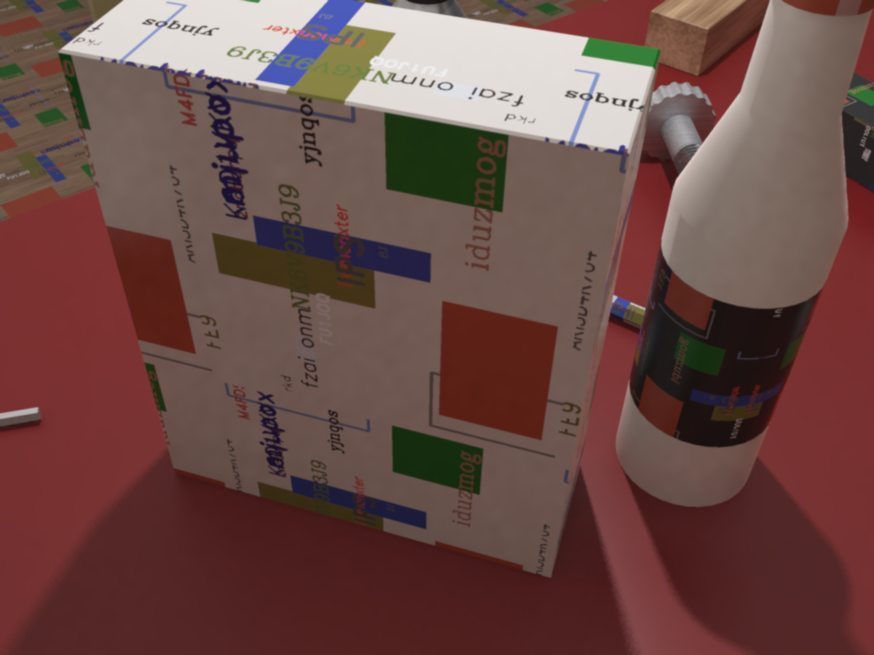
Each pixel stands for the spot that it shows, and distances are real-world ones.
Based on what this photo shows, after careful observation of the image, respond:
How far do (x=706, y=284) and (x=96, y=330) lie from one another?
30.5 cm

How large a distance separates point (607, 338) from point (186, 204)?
0.813 ft

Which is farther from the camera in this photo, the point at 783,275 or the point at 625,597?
the point at 625,597

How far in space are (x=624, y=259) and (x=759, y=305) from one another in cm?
20.3

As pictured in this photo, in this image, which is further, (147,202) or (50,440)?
(50,440)

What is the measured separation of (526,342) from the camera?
0.297 meters

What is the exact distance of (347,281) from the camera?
303mm

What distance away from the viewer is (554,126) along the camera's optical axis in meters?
0.251

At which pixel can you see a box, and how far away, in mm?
(368, 251), 292 mm

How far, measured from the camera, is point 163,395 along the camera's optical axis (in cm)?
37.7

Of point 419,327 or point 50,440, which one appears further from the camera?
point 50,440

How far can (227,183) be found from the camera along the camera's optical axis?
0.955 feet

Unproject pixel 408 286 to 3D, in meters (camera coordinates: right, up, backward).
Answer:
(-0.009, 0.013, -0.297)

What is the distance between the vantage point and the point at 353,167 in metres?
0.272

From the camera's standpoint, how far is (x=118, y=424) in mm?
434

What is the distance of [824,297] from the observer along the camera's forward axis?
1.664 ft

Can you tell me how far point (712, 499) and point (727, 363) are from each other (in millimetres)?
84

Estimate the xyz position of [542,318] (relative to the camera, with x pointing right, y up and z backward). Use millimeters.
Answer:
(32, 3, -288)
